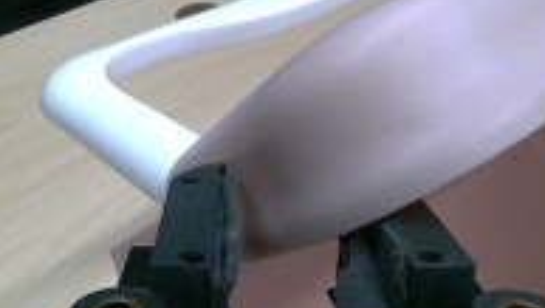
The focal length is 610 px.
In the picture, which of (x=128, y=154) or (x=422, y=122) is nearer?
(x=422, y=122)

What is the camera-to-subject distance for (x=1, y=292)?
348 millimetres

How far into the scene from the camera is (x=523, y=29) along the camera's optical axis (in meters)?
0.091

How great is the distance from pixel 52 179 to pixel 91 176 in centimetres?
2.7

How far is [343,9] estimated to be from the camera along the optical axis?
607 mm

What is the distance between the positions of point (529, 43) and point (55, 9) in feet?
5.823

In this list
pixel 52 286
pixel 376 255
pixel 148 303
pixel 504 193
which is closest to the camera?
pixel 148 303

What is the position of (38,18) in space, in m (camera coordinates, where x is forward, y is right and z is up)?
(1.660, -0.646, 0.373)

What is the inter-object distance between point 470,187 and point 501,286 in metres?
0.066

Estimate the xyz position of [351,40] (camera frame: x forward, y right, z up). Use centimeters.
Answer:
(8.8, 1.1, 1.6)

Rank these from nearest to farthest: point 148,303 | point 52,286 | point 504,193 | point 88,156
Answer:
1. point 148,303
2. point 504,193
3. point 52,286
4. point 88,156

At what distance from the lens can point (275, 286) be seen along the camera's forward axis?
27.8 centimetres

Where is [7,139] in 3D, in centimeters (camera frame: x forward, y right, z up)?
(44.0, -19.6, 1.0)

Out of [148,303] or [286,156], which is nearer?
[148,303]

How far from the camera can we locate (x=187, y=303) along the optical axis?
0.244ft

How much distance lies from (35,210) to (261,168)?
33.9 centimetres

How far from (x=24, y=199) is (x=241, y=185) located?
34.4 cm

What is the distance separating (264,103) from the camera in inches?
3.69

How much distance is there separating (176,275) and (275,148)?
2.8 centimetres

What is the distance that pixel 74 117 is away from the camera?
0.163 meters

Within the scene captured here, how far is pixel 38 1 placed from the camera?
1724 mm

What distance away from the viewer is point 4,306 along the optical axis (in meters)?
0.341

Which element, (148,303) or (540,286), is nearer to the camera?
(148,303)
